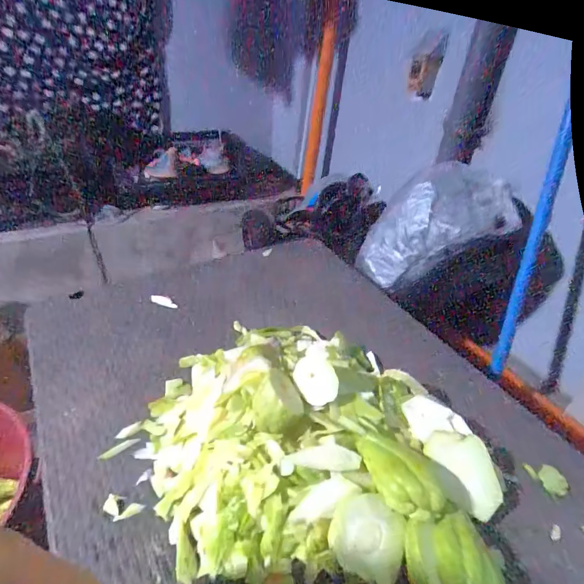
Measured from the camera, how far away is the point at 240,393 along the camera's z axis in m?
0.579

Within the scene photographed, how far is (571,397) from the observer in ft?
3.659

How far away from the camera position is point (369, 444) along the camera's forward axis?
53.6 cm

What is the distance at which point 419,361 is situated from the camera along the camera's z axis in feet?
3.736

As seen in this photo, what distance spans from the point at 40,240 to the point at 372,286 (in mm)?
1401

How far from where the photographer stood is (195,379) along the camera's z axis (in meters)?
0.678

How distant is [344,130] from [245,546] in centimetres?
93.7

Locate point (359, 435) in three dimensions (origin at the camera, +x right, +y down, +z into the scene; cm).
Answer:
(9.6, 20.5, 55.0)

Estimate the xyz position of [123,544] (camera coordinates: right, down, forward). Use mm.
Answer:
(-211, 317, 482)

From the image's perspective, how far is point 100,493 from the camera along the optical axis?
0.535 m

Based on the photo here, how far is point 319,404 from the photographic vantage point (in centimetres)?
56.1

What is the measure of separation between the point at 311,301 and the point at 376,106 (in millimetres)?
599

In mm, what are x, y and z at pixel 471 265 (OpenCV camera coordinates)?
(465, -70, 997)

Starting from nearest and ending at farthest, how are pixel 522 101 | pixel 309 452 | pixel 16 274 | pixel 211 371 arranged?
1. pixel 309 452
2. pixel 211 371
3. pixel 522 101
4. pixel 16 274

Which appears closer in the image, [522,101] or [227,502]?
[227,502]

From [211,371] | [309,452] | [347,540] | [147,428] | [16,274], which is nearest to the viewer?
[347,540]

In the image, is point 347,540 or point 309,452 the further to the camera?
point 309,452

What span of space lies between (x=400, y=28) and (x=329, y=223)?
0.621 metres

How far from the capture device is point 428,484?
480mm

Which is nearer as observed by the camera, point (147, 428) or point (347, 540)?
point (347, 540)

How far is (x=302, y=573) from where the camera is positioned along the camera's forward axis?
470 mm

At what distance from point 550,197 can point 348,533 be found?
2.692 feet

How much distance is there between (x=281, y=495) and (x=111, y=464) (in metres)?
0.259
